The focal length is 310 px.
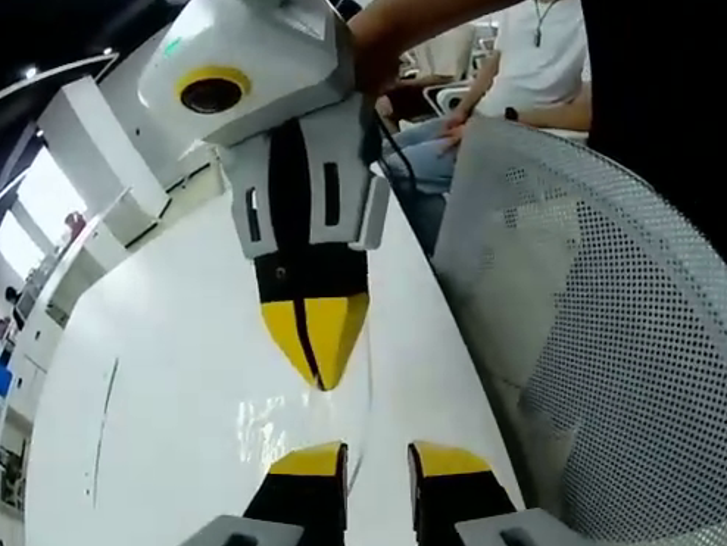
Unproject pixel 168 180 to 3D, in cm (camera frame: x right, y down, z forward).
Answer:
(-314.5, -155.5, 416.0)

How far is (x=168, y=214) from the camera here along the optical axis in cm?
355.9

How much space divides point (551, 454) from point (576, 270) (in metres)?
0.14

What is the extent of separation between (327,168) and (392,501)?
0.749 ft

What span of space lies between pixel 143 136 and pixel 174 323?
500.5 cm

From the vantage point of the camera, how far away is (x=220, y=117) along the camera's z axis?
0.352 feet

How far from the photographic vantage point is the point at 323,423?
254 millimetres

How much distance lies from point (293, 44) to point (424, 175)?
0.70 metres

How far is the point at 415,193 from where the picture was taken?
76.9 centimetres

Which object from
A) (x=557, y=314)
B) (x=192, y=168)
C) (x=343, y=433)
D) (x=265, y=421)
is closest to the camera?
(x=557, y=314)

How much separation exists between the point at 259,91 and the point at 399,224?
31.9 centimetres

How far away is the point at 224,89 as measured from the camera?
9.0 centimetres

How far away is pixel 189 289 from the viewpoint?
0.49 metres

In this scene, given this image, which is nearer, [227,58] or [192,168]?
[227,58]

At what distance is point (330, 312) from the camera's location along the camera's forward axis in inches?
5.42

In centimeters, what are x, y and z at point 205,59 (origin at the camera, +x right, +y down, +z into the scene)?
(-5.2, -7.2, 7.5)

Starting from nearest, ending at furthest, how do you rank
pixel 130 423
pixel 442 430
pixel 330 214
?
pixel 330 214 < pixel 442 430 < pixel 130 423

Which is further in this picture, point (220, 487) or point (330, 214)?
point (220, 487)

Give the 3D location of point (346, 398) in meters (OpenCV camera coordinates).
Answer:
(-0.016, 0.112, 0.264)

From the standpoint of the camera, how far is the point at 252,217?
0.15m

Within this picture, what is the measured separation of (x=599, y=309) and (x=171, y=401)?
0.47 meters

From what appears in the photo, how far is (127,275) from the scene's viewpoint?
700 mm

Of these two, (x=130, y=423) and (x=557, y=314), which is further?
(x=130, y=423)
